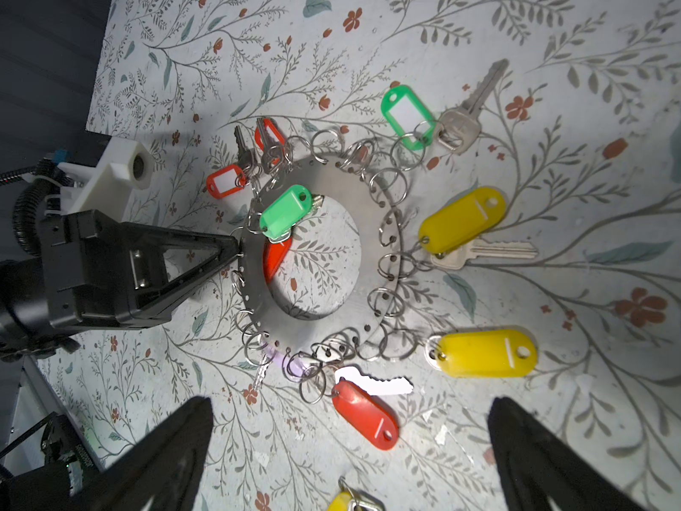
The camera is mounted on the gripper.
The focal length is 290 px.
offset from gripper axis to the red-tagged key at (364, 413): 0.010 m right and 0.080 m down.
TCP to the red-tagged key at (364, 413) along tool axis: 0.055 m.
